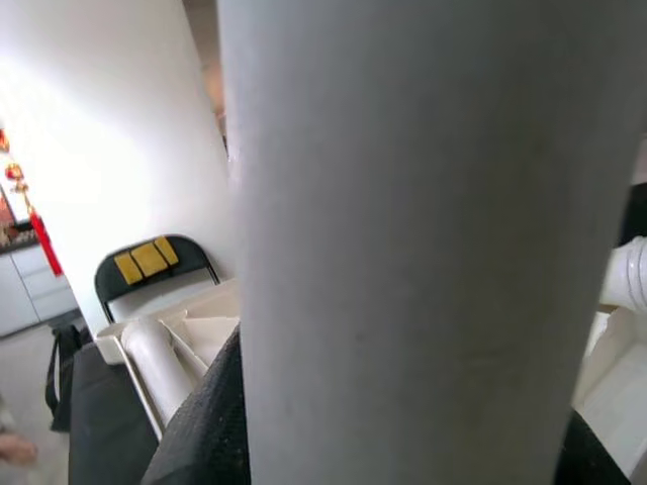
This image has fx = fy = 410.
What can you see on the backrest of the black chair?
Yellow rectangular patches
Where along the depth axis is the spot at [404, 254], counting from the camera (inches)? No need to be exact. Leave out the unit.
2
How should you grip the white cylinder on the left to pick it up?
Gently, around its curved sides
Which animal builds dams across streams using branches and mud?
The beaver
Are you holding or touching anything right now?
A large, smooth grey object is right in front of the camera, but I can't tell whether I'm holding it.
Could you estimate how far the spot at pixel [352, 320] is from the camera (inches)? No need to be exact. Leave out the unit.
2
